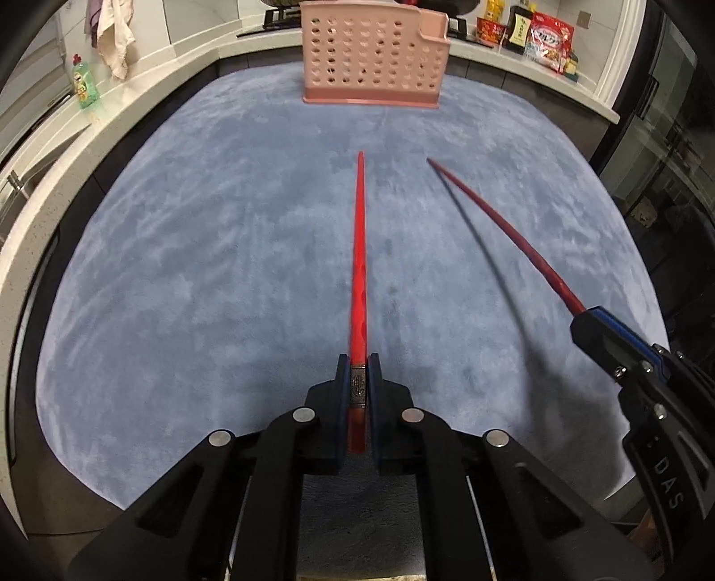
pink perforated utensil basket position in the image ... (373, 53)
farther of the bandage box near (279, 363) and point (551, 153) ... Not visible
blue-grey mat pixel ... (201, 267)
